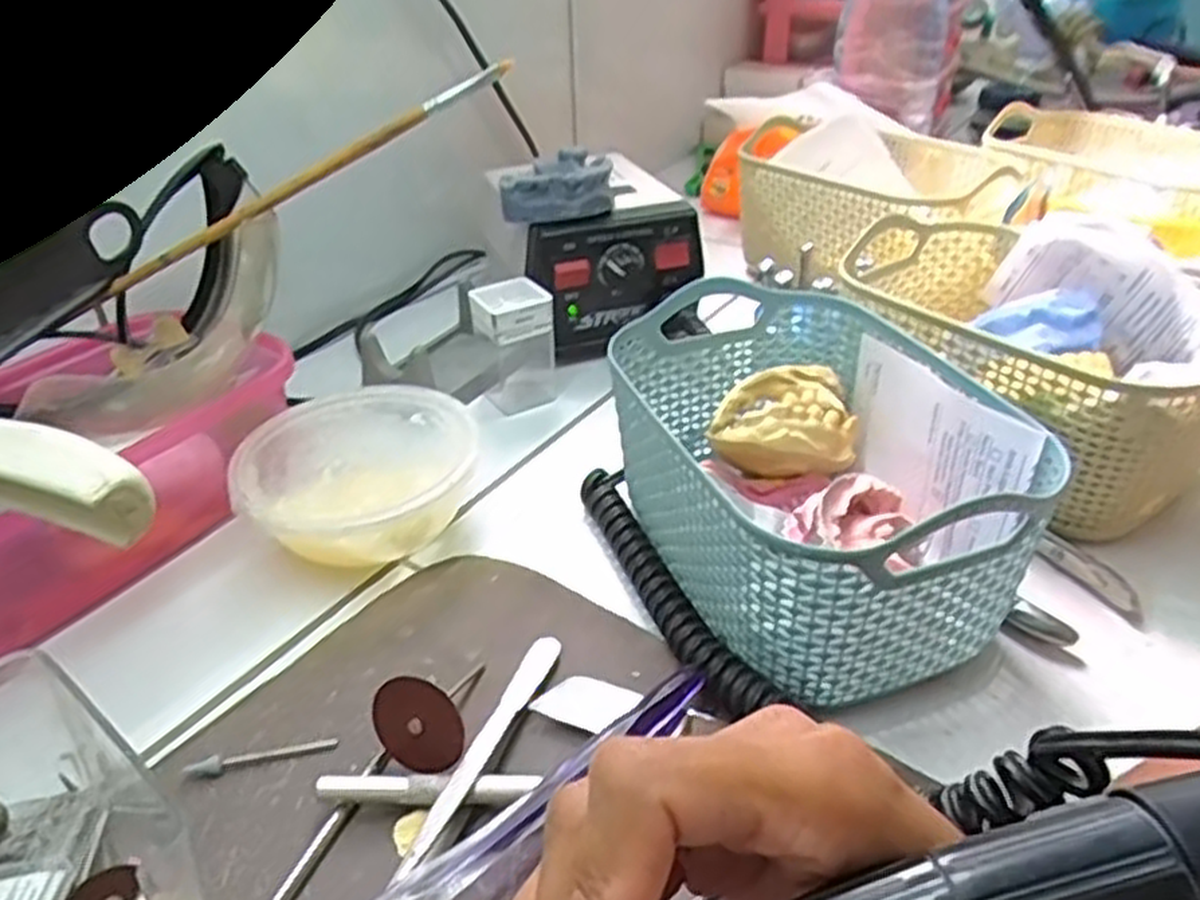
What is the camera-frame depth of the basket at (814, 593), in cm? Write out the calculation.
Opposite edges: (607, 345), (1009, 612)
True size across the view: about 19.0 cm
Size in the image = sqrt((1009 - 607)^2 + (612 - 345)^2) = 483 px
Focal length: about 890 px
Depth = focal length * true size / size in the image = 890 * 19.0 / 483 = 35.0 cm
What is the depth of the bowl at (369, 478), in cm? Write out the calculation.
Opposite edges: (226, 476), (472, 476)
True size across the view: about 10.9 cm
Size in the image = 472 - 226 = 246 px
Depth = focal length * true size / size in the image = 890 * 10.9 / 246 = 39.4 cm
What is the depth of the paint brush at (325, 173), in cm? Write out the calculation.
Opposite edges: (106, 292), (513, 63)
True size across the view: about 20.5 cm
Size in the image = sqrt((513 - 106)^2 + (292 - 63)^2) = 467 px
Depth = focal length * true size / size in the image = 890 * 20.5 / 467 = 39.1 cm
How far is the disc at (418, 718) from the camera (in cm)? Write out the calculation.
Opposite edges: (419, 677), (419, 773)
True size across the view: about 3.1 cm
Size in the image = 773 - 677 = 96 px
Depth = focal length * true size / size in the image = 890 * 3.1 / 96 = 28.7 cm
